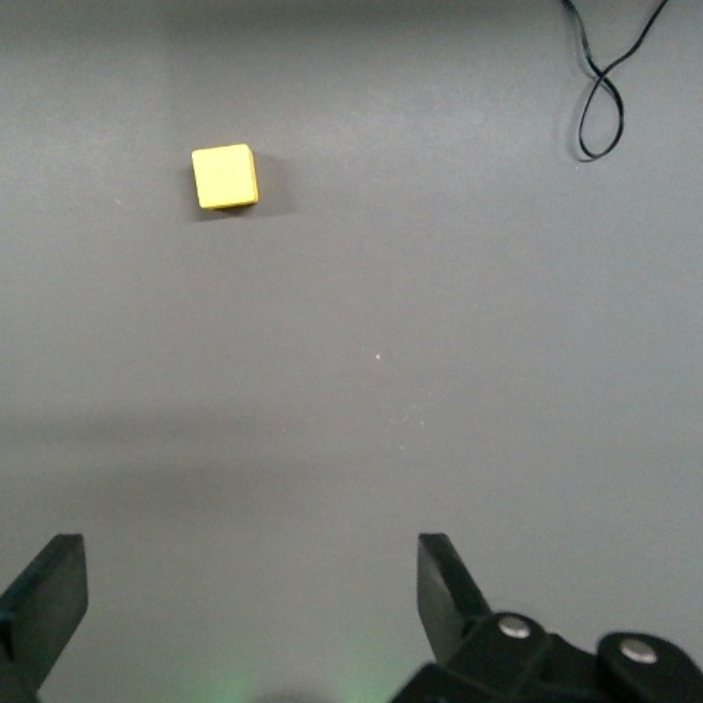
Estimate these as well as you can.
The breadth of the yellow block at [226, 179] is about 5.2 centimeters.
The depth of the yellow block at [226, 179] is 50.0 centimeters.
